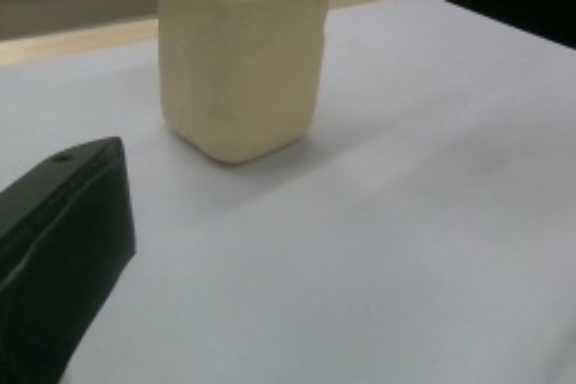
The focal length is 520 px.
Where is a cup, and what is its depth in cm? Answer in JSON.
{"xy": [241, 8], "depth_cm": 26.7}
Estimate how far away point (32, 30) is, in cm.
144.4
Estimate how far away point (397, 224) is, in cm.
29.8
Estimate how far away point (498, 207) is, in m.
0.324
